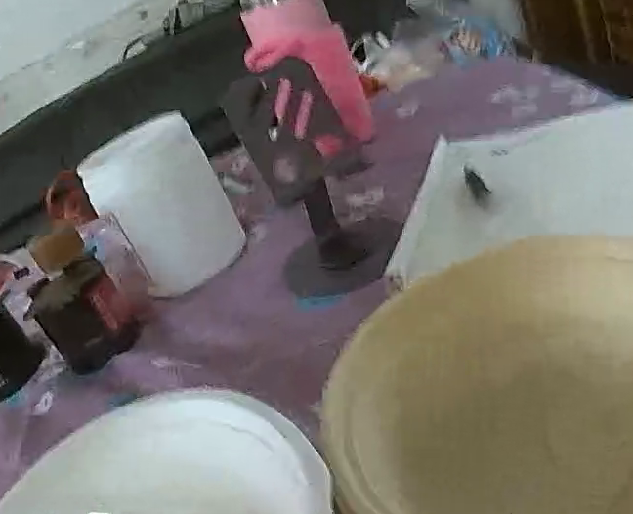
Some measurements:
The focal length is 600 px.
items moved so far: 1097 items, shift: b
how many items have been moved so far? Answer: 1097 items
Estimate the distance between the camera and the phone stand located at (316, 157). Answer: The phone stand located at (316, 157) sits about 341 mm away.
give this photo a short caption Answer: bowls and clutter on a purple table
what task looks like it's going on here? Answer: unclear, maybe sorting or moving tabletop items
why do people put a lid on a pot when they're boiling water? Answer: it traps the heat so the water boils faster.
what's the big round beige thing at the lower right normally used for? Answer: holding food or other items
